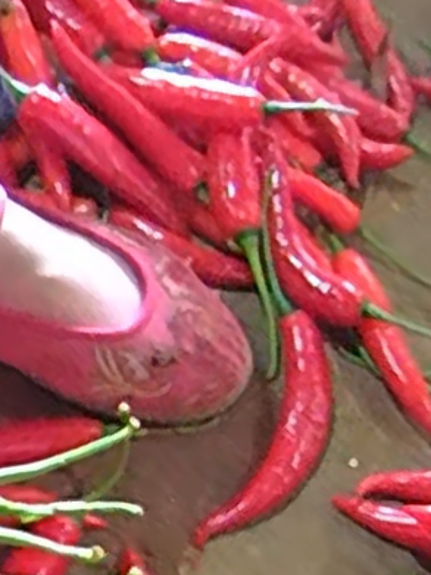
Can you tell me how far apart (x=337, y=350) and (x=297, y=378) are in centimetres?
3.0

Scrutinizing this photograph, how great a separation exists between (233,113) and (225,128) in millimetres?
11

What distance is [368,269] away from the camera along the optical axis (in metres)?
0.482

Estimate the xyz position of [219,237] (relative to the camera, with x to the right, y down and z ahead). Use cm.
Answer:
(0.2, -2.6, 48.5)

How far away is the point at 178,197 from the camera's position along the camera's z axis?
48.9cm

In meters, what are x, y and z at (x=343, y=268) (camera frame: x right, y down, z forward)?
(0.064, -0.010, 0.474)

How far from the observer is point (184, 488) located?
0.416 meters

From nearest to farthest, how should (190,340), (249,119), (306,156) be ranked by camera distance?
(190,340) < (249,119) < (306,156)

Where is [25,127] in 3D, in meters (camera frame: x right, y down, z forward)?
(-0.099, -0.084, 0.479)

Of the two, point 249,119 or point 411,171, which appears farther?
point 411,171

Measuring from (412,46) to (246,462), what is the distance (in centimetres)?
30.0

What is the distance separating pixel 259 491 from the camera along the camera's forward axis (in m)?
0.415

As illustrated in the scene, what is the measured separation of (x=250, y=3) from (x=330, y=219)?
0.505ft

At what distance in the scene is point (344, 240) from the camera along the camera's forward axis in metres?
0.499

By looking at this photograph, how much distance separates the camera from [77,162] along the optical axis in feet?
1.584

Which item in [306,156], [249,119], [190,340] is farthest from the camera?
[306,156]

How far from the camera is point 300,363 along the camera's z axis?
1.464 feet

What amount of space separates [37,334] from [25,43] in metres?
0.166

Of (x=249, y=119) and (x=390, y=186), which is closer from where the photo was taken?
(x=249, y=119)

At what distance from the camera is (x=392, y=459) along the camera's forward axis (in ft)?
1.442

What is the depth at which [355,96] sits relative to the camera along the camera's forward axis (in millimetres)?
555

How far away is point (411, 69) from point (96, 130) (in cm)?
22.2
